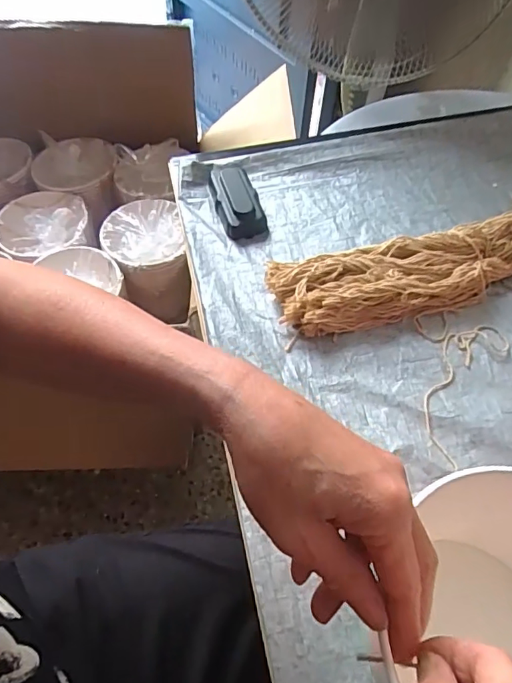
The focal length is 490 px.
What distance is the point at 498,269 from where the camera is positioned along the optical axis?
53.0cm

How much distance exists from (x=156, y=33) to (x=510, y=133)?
1.909 feet

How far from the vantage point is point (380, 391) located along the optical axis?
47.2 cm

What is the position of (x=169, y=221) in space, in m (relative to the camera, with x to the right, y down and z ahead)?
(-0.150, -0.210, 0.831)

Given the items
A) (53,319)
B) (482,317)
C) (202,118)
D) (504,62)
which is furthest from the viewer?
(202,118)

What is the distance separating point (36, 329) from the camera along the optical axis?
29.4 centimetres

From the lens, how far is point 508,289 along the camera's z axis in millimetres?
541

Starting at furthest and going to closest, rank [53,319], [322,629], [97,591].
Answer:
[97,591] > [322,629] > [53,319]

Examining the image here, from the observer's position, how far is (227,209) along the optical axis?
1.878 feet

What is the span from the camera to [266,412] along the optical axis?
24.1cm

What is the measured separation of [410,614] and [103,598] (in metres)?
0.297

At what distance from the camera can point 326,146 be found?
0.652 metres

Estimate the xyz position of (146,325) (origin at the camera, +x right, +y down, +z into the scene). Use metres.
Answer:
(-0.065, -0.011, 0.286)

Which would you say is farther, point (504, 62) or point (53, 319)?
point (504, 62)

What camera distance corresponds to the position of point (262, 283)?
53.7 cm

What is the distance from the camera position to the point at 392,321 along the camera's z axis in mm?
516

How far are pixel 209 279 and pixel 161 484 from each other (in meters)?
0.647

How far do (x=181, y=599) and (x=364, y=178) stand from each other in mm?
523

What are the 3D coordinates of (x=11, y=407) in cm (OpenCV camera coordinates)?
(-36.0, 9.4, 71.3)

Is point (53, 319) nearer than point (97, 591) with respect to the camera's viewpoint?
Yes

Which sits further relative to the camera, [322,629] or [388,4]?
[388,4]

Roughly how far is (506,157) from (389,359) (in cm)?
37.5

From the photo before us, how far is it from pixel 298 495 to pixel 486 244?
41.6cm
